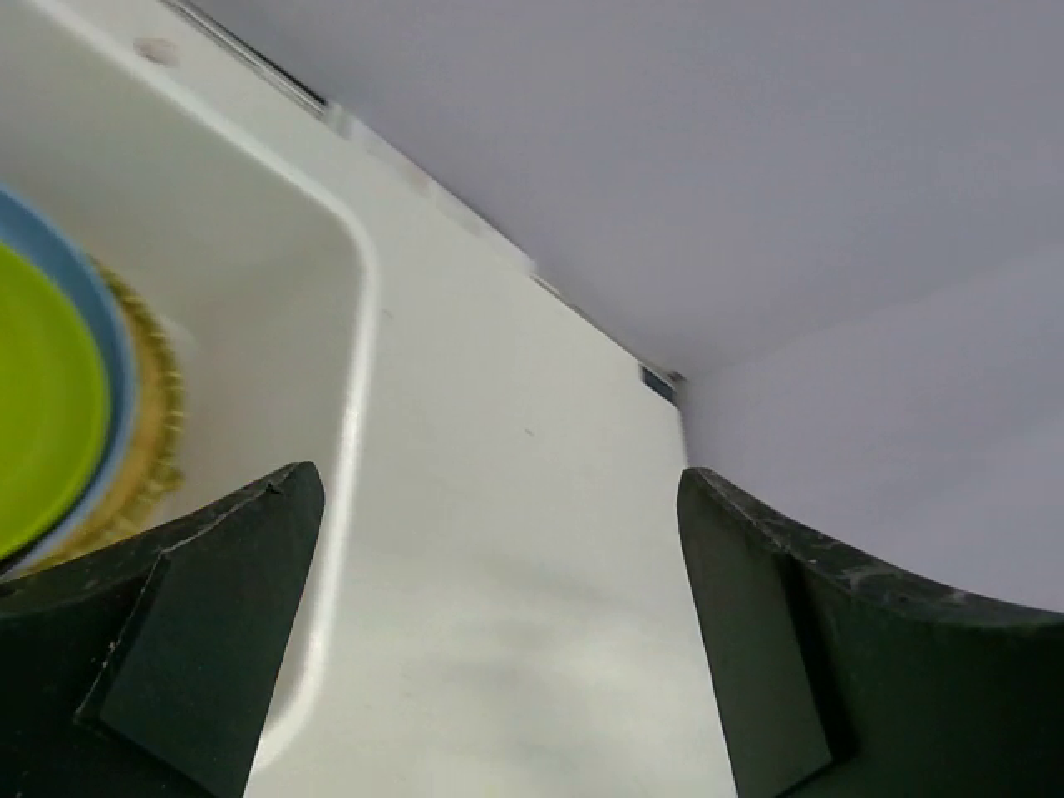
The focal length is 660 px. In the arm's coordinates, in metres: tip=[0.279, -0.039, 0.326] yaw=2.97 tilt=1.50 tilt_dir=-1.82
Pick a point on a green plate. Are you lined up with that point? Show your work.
Green plate: at (54, 381)
Spot straight below the gripper: (19, 660)
Gap right in the image ≈ -0.055 m, ignoring height (the point only appears right of the landing spot because of the viewpoint)
Gap up in the image ≈ 0.090 m
Image right, in the arm's axes = (cos(yaw), sin(yaw)) = (cos(2.97), sin(2.97)) = (-0.985, 0.171)
Image up, in the arm's axes = (-sin(yaw), cos(yaw)) = (-0.171, -0.985)
Move = gap right × image right + gap up × image up = -0.055 × (-0.985, 0.171) + 0.090 × (-0.171, -0.985) = (0.039, -0.098) m
New position = tip + move = (0.279, -0.039) + (0.039, -0.098) = (0.318, -0.137) m
Length of the move = √(0.039² + (-0.098)²) = 0.105 m
Lined up (within 0.02 m)? 0.105 ≥ 0.02, so no
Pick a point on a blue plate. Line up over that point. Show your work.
Blue plate: at (27, 231)
Spot straight below the gripper: (19, 660)
Gap right in the image ≈ -0.088 m
Gap up in the image ≈ 0.164 m
Image right, in the arm's axes = (cos(yaw), sin(yaw)) = (cos(2.97), sin(2.97)) = (-0.985, 0.171)
Image up, in the arm's axes = (-sin(yaw), cos(yaw)) = (-0.171, -0.985)
Move = gap right × image right + gap up × image up = -0.088 × (-0.985, 0.171) + 0.164 × (-0.171, -0.985) = (0.059, -0.177) m
New position = tip + move = (0.279, -0.039) + (0.059, -0.177) = (0.338, -0.216) m
Length of the move = √(0.059² + (-0.177)²) = 0.187 m
Lined up to begin with (within 0.02 m)? 0.187 ≥ 0.02, so no
